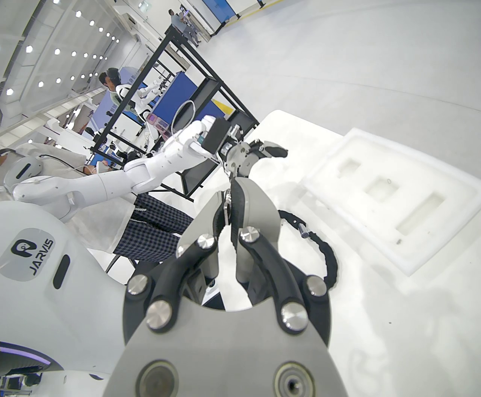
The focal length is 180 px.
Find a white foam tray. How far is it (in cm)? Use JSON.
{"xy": [408, 202], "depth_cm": 32.8}
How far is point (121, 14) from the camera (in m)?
4.660
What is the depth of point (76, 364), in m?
0.304
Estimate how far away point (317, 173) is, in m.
0.486
